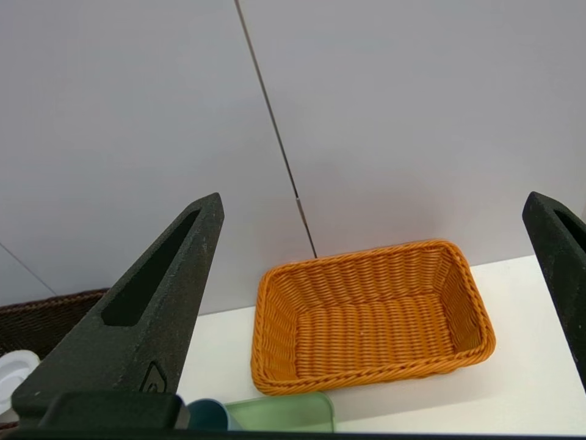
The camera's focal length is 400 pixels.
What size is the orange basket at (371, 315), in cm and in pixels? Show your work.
Physical span ≈ 30.1 cm
Edges: (253, 337), (481, 299)
Span in the image = √((481 - 253)² + (337 - 299)²) = 231 px
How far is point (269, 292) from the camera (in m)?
0.579
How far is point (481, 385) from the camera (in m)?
0.514
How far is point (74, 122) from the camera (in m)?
0.423
